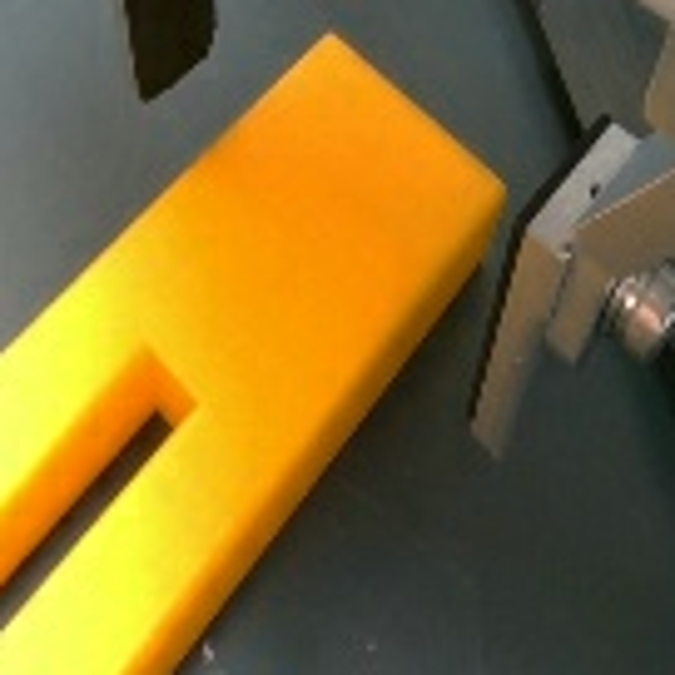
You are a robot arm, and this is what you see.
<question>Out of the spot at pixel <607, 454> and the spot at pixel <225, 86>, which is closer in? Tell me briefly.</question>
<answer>The closer one is the spot at pixel <607, 454>.</answer>
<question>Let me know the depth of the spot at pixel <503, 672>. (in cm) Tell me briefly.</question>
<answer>The camera is 14.9 centimeters from the spot at pixel <503, 672>.</answer>
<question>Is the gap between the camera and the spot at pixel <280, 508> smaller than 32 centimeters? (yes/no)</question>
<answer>yes</answer>
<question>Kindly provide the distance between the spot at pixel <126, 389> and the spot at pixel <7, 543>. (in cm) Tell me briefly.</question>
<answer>It's about 3.0 centimeters.</answer>
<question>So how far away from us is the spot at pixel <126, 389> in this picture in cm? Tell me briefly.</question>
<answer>Close to 14.6 centimeters.</answer>
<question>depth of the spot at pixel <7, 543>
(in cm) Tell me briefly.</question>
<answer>13.6 centimeters, roughly.</answer>
